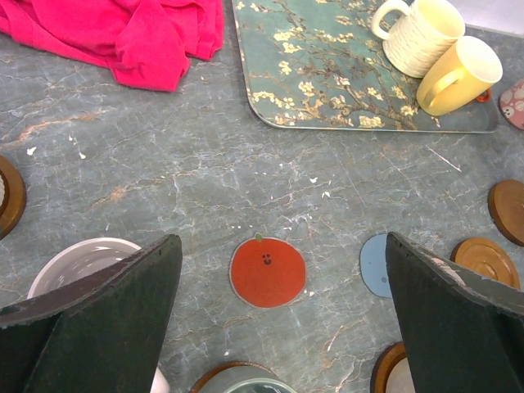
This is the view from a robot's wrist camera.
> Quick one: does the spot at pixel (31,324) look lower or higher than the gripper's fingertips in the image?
Lower
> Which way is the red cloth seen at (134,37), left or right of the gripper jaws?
Left
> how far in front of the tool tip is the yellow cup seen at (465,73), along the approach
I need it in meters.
0.348 m
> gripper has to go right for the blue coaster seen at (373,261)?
Yes
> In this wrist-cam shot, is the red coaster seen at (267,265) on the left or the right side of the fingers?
Left
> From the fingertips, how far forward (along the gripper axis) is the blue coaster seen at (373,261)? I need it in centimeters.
13.5 cm
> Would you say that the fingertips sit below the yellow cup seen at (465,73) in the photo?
Yes
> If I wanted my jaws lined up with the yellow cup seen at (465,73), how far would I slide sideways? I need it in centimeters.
Right: 24.5 cm
